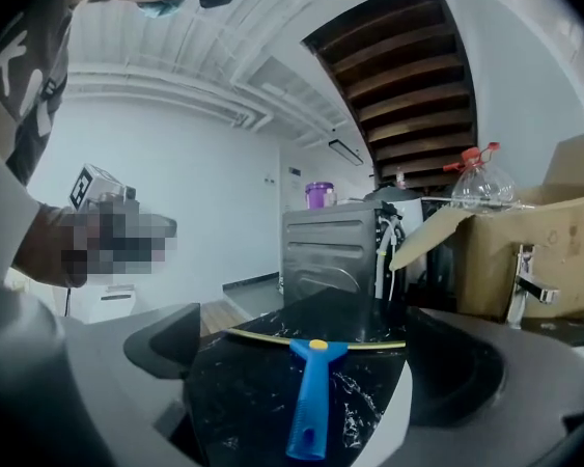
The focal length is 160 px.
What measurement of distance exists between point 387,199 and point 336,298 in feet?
3.382

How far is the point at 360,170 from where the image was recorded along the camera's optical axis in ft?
13.392

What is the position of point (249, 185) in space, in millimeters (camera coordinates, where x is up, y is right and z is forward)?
(676, -597, 2101)

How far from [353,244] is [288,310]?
35.5cm

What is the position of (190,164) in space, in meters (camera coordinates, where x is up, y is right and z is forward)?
(0.793, -1.173, 1.540)

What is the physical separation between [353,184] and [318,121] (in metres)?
2.365

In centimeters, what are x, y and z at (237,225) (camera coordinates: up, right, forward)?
(10.2, -72.2, 199.2)

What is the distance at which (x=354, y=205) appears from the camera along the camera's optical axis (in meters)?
0.565

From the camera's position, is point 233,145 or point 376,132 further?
point 233,145

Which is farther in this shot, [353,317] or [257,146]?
[257,146]

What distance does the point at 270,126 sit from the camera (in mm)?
2309

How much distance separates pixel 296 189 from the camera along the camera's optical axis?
9.019ft

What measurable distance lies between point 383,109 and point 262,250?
230.7 centimetres

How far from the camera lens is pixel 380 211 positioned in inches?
20.23

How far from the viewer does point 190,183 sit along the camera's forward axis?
1561 millimetres

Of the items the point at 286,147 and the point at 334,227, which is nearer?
the point at 334,227

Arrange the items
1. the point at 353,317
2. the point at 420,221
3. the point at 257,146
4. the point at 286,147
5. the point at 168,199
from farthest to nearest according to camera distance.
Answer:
the point at 286,147 > the point at 257,146 > the point at 168,199 > the point at 420,221 > the point at 353,317

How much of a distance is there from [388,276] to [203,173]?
201.3cm

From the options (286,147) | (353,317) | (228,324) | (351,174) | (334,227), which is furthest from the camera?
(351,174)

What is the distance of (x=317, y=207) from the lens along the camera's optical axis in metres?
0.842

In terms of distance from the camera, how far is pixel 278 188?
2.462m

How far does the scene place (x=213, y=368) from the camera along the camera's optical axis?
0.167 metres

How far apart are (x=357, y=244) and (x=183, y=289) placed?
1.842m
